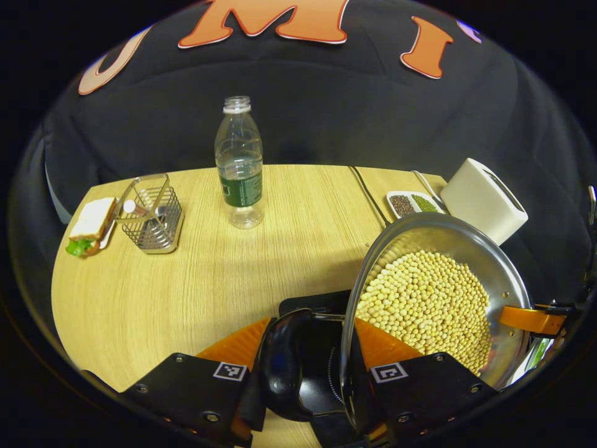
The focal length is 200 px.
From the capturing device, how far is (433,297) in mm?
160

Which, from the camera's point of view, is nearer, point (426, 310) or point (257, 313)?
point (426, 310)

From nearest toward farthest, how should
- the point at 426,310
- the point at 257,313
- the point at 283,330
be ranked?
1. the point at 283,330
2. the point at 426,310
3. the point at 257,313

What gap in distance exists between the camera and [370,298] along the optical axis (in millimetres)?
157

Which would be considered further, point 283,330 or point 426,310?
point 426,310

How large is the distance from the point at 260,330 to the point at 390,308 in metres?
0.114

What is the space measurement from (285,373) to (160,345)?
21.8cm

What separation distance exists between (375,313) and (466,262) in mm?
166

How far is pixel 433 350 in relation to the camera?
0.122m

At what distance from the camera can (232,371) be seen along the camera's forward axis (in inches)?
2.40

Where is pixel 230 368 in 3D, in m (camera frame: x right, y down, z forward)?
(-0.031, 0.072, 0.062)

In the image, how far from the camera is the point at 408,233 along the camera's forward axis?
0.560 feet

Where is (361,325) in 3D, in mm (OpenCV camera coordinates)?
(41, 76, 110)

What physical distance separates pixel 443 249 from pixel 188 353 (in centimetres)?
34.7

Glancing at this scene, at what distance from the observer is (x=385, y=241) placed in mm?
147

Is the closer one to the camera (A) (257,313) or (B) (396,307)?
(B) (396,307)

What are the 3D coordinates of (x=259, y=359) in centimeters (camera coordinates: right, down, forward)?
(-2.0, 7.7, 7.7)

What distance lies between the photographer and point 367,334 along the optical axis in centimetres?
9.8

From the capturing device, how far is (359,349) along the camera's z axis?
0.083m

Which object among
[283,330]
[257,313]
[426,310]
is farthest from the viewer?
[257,313]

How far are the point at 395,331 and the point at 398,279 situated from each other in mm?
60

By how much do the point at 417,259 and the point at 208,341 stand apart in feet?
0.895

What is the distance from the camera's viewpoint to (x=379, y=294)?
0.161 meters
